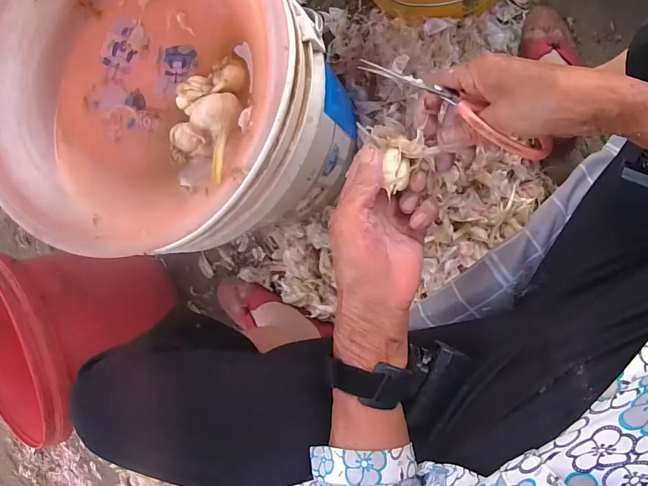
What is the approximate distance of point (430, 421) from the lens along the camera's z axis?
0.994 ft

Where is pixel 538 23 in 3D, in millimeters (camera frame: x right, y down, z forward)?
(301, -326, 503)

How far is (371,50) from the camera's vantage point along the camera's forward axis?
0.583m

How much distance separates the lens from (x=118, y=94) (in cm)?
40.0

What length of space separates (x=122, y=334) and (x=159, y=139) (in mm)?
381

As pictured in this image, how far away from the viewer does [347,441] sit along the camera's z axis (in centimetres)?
28.4

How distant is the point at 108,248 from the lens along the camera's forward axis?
0.333 meters

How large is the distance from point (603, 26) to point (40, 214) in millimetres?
786

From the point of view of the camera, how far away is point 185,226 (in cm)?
33.7

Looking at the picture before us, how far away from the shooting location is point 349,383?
11.24 inches

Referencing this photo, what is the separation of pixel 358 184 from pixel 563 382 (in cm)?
18.9

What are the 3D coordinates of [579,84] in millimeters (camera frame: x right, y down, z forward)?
(149, -96, 206)

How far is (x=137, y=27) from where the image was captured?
1.240ft

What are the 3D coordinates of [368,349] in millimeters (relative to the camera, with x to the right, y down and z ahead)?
(29, 73, 283)

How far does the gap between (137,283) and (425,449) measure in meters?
0.618

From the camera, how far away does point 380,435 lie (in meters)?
0.277
